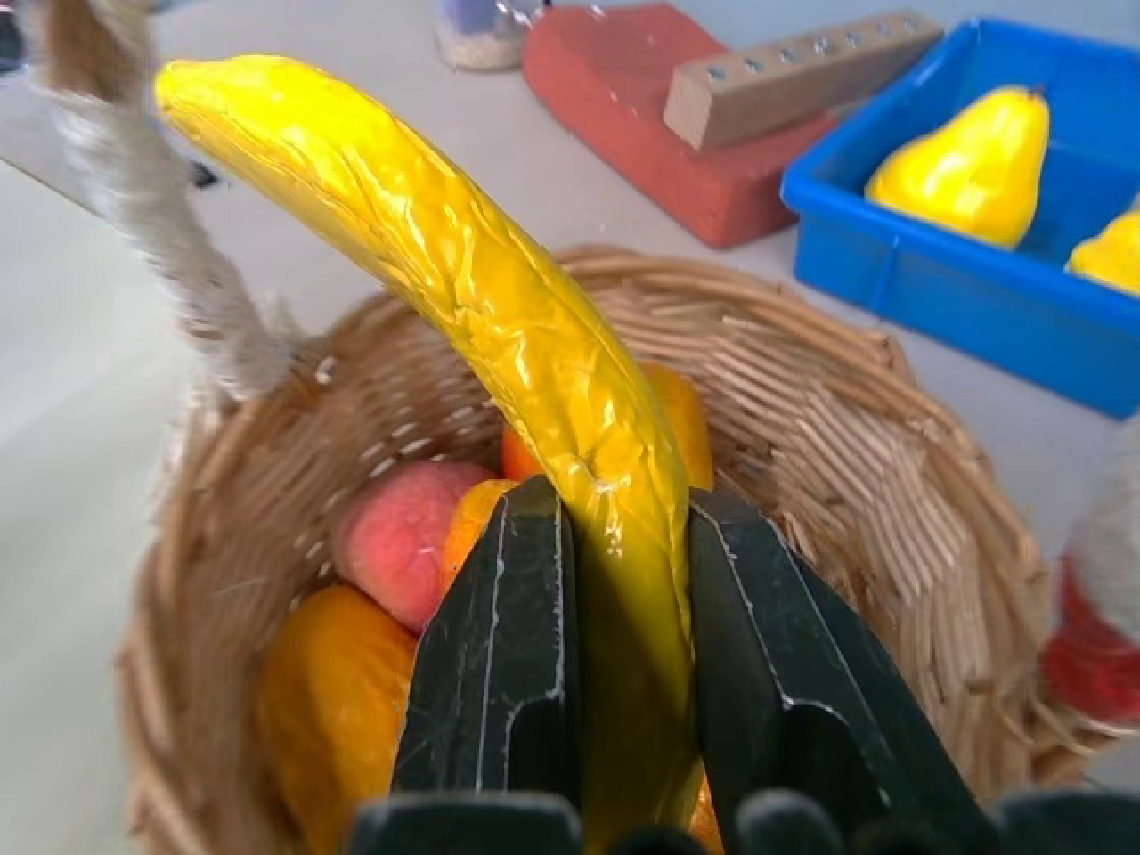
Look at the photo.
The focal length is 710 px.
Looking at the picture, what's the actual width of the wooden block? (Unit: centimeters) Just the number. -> 4.6
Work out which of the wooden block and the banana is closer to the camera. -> banana
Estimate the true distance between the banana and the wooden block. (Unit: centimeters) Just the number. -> 38.4
